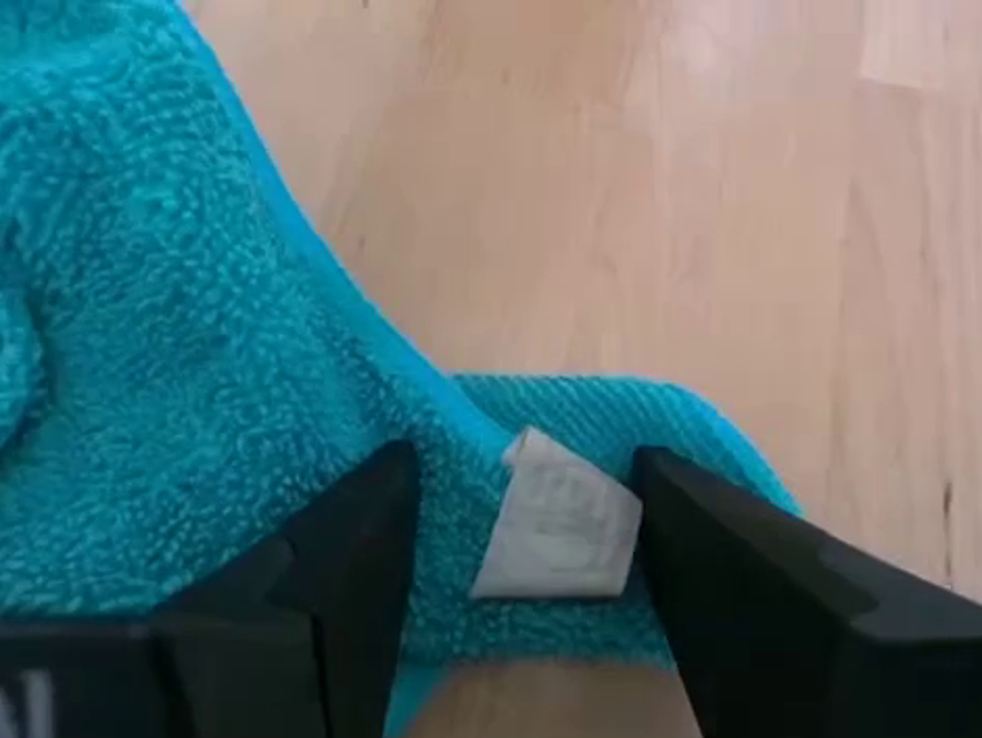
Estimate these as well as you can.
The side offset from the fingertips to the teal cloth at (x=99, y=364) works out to 5.9 centimetres left.
